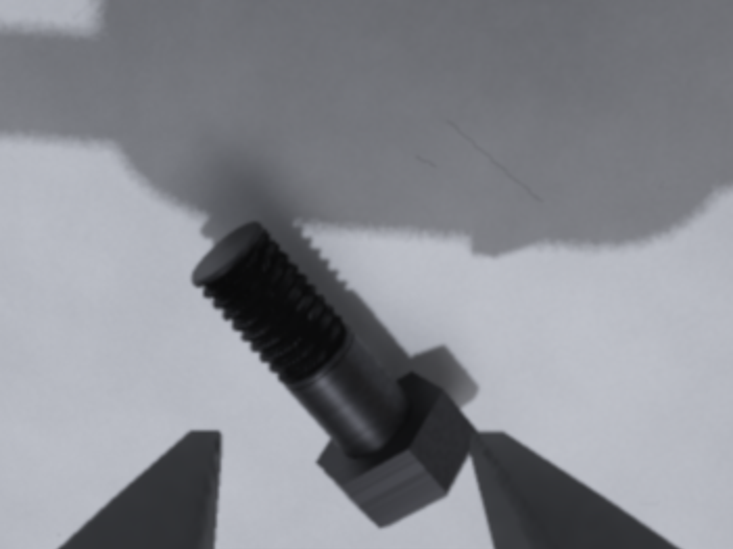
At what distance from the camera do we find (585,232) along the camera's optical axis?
20.0 cm

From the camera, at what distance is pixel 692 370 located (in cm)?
21.2

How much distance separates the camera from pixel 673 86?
18.8cm

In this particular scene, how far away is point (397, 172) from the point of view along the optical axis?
7.75 inches

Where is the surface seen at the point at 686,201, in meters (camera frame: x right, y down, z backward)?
(0.053, -0.012, -0.197)

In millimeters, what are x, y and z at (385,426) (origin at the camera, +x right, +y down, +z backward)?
(3, 27, -198)

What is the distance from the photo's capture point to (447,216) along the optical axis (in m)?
0.200

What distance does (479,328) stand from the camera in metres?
0.210

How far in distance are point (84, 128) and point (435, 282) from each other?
67mm

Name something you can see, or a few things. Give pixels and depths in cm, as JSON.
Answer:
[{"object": "bolt", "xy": [339, 380], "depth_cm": 19.4}]

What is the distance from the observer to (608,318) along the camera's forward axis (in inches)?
8.18

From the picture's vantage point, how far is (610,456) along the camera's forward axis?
22.2 centimetres
